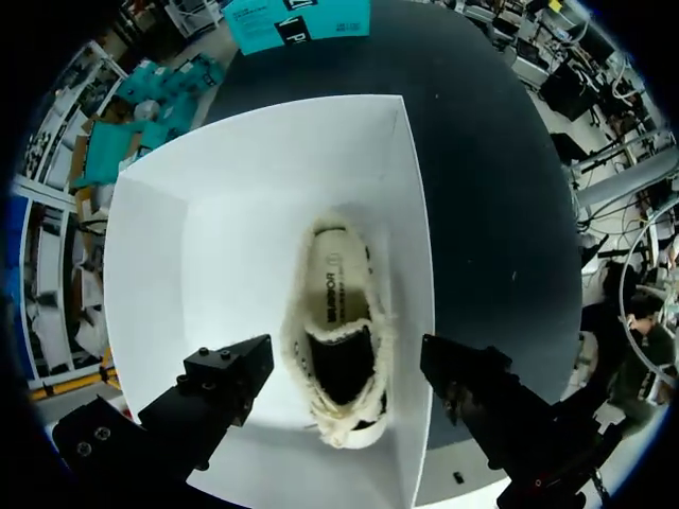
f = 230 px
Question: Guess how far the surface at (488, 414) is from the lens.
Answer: 0.044 meters

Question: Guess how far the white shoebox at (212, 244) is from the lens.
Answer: 0.261 meters

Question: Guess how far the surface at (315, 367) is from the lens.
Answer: 0.179 meters

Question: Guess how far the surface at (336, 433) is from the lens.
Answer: 0.166 meters

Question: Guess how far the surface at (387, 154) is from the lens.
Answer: 0.197 meters

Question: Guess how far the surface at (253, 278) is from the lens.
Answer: 0.255 meters

